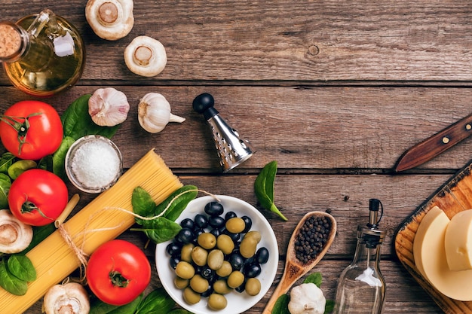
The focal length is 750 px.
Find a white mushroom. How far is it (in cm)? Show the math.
Position in the image: (145, 56)
Opposite edges: (125, 48), (165, 64)
Size in pixels = sqrt((165 - 125)^2 + (64 - 48)^2) = 43 px
True size: about 4.9 cm
Distance from the camera = focal length * true size / size in pixels = 750 * 4.9 / 43 = 85.5 cm
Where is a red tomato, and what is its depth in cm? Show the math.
Position in the image: (118, 272)
Opposite edges: (100, 299), (135, 245)
Size in pixels = sqrt((135 - 100)^2 + (299 - 245)^2) = 64 px
True size: about 6.9 cm
Distance from the camera = focal length * true size / size in pixels = 750 * 6.9 / 64 = 80.9 cm
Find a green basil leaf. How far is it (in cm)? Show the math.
Position in the image: (267, 188)
Opposite edges: (265, 166), (271, 211)
Size in pixels = sqrt((271 - 265)^2 + (211 - 166)^2) = 45 px
True size: about 5.2 cm
Distance from the camera = focal length * true size / size in pixels = 750 * 5.2 / 45 = 86.7 cm
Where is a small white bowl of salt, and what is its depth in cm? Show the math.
Position in the image: (93, 163)
Opposite edges: (79, 189), (108, 138)
Size in pixels = sqrt((108 - 79)^2 + (189 - 138)^2) = 59 px
True size: about 6.4 cm
Distance from the camera = focal length * true size / size in pixels = 750 * 6.4 / 59 = 81.4 cm
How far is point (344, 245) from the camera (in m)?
0.89
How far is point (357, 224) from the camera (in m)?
0.89
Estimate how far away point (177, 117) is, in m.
0.86
